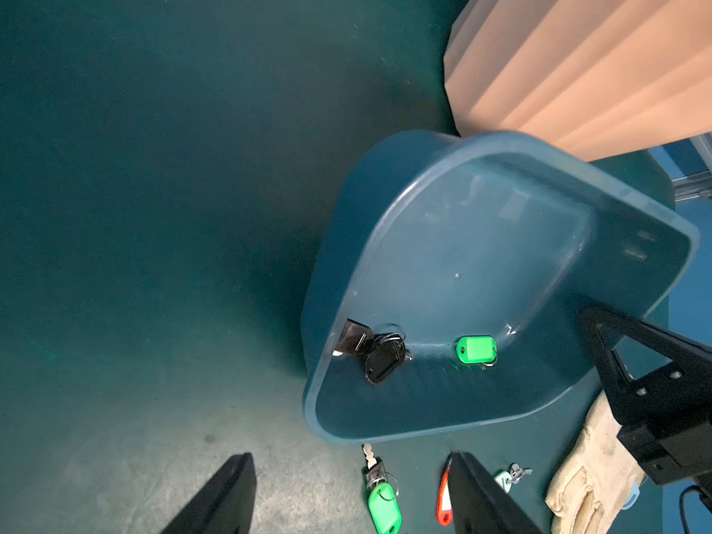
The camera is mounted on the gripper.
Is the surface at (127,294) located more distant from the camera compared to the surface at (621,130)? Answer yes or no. No.
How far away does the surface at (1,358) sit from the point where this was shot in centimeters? 12.7 cm.
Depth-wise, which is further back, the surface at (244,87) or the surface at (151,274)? the surface at (244,87)
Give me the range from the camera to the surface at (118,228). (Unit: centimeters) It's about 15.1 cm away.
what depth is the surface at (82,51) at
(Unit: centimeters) The depth is 14.8 cm.
